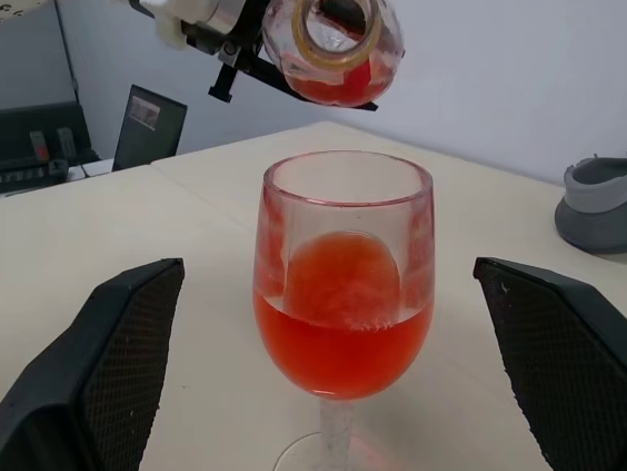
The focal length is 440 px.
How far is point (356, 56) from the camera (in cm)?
16.1
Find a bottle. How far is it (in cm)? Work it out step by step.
Pixel: (318, 54)
Endpoints: (283, 73), (388, 2)
Span in pixels = √((388 - 283)² + (73 - 2)²) = 127 px
True span ≈ 5.0 cm
Distance from the camera = focal length × true span / span in pixels = 440 × 5.0 / 127 = 17.3 cm
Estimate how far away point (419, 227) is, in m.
0.142
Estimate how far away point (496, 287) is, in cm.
9.5
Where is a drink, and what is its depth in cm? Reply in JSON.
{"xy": [340, 334], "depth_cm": 14.0}
